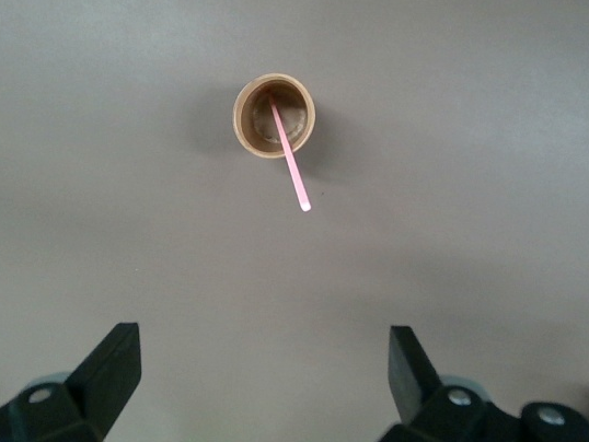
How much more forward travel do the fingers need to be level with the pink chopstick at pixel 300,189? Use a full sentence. The gripper's remaining advance to be level with the pink chopstick at pixel 300,189 is 0.214 m.
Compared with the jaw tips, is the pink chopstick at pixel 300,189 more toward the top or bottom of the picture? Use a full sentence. The pink chopstick at pixel 300,189 is closer to the top edge than the jaw tips.
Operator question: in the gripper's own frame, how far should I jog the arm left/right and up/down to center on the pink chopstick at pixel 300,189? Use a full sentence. The in-plane displacement from the gripper axis to the pink chopstick at pixel 300,189 amounts to 0.016 m to the right and 0.028 m up.
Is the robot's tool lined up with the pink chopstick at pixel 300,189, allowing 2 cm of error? no
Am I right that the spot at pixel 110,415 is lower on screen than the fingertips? Yes.
